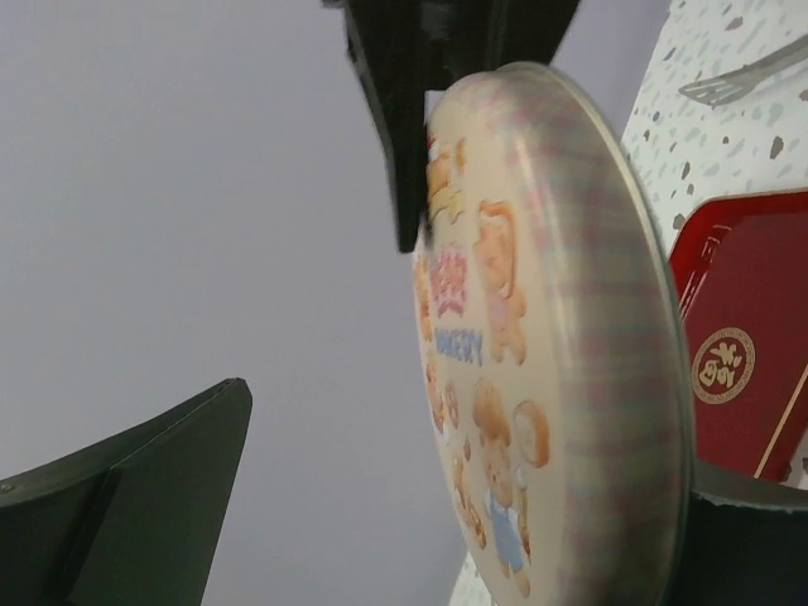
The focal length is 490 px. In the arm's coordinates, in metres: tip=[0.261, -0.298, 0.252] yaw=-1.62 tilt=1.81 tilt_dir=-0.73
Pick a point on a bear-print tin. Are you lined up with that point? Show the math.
Bear-print tin: pixel (553, 354)
Spot straight below the gripper: (442, 409)
Offset right in the picture ≈ 0.036 m
Offset up in the picture ≈ -0.076 m, ignoring height (the point only appears above the landing spot because of the viewpoint)
Picture right, in the arm's axes = (cos(yaw), sin(yaw)) = (cos(-1.62), sin(-1.62)) = (-0.049, -0.999)
Picture up, in the arm's axes = (-sin(yaw), cos(yaw)) = (0.999, -0.049)
Move = offset right × picture right + offset up × picture up = 0.036 × (-0.049, -0.999) + (-0.076) × (0.999, -0.049) = (-0.078, -0.032) m
New position = tip + move = (0.261, -0.298) + (-0.078, -0.032) = (0.183, -0.330) m
Length of the move = √((-0.078)² + (-0.032)²) = 0.084 m
Lined up (within 0.02 m)? 0.084 ≥ 0.02, so no
